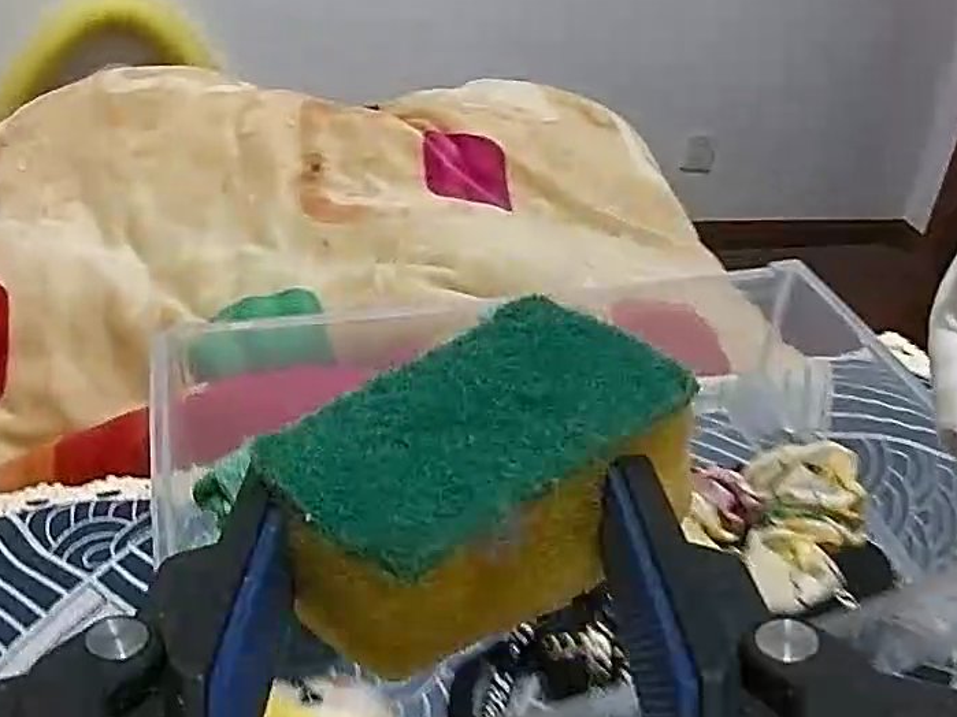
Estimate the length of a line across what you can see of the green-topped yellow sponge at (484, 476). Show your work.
Actual span ≈ 4.3 cm
Edge pixels: (418, 357), (557, 607)
Span in pixels = √((557 − 418)² + (607 − 357)²) = 286 px
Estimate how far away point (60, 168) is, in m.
0.664
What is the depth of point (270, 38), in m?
1.466
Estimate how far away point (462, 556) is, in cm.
10.2
